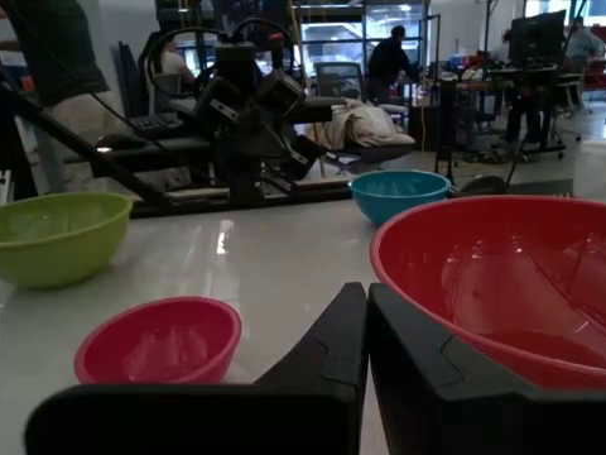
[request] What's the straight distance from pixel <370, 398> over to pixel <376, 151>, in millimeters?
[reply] approximately 2255 millimeters
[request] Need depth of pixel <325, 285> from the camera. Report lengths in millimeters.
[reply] approximately 459 millimeters
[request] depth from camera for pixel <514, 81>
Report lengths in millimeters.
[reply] approximately 3527 millimeters
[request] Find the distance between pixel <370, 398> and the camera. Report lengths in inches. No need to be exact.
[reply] approximately 12 inches
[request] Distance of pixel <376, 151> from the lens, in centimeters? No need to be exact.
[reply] approximately 245 centimeters
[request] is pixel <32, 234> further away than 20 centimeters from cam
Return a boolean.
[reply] true
